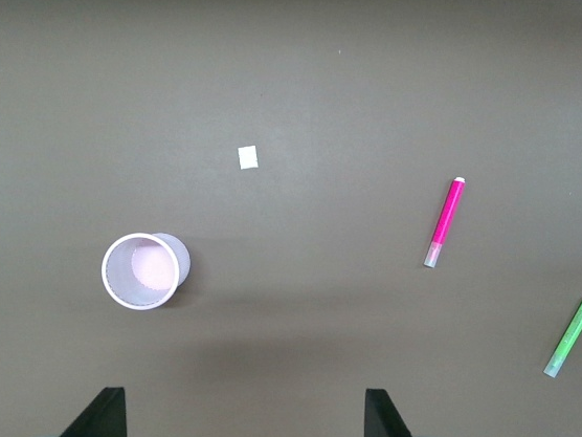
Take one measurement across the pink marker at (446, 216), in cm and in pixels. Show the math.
Real size: about 13.2 cm
Endpoints: (428, 267), (461, 177)
Size in pixels = sqrt((461 - 428)^2 + (267 - 177)^2) = 96 px
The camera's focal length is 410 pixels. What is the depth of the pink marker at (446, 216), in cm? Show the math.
Depth = focal length * real size / size in pixels = 410 * 13.2 / 96 = 56.4 cm
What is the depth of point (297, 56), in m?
0.55
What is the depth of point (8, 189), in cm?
55.1
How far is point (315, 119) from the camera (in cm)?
55.5
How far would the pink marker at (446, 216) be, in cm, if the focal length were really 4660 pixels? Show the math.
Depth = focal length * real size / size in pixels = 4660 * 13.2 / 96 = 640.8 cm
